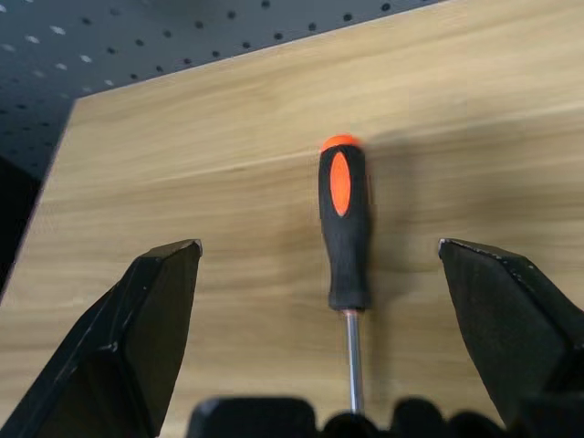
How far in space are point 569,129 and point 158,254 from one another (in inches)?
7.28

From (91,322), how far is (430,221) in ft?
0.467

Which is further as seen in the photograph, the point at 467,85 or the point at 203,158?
the point at 203,158

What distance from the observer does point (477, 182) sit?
166mm

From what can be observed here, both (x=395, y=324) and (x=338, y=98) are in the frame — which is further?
(x=338, y=98)

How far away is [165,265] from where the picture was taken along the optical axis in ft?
0.260

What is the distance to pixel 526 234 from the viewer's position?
0.496ft

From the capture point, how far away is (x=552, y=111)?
6.70 inches

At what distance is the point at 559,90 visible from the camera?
17.3cm

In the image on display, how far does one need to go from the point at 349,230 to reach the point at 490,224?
62mm

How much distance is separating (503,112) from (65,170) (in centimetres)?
28.6

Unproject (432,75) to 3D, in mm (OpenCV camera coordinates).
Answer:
(78, -80, 198)

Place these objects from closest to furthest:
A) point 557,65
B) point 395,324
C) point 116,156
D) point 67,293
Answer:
point 395,324, point 557,65, point 67,293, point 116,156

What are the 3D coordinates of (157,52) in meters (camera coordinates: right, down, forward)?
(-0.103, -0.130, 0.276)

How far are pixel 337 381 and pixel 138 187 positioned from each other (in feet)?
0.556

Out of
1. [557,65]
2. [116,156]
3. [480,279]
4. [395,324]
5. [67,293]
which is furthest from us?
[116,156]

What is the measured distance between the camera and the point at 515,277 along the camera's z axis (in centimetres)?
7.3

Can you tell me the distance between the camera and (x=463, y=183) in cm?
16.8

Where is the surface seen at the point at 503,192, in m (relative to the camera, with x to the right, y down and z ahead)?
(0.095, -0.012, 0.161)

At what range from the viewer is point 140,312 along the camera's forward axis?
0.067 metres

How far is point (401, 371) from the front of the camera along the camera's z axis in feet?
0.468

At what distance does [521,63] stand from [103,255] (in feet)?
0.846

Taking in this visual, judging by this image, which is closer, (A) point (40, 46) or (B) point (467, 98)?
(B) point (467, 98)
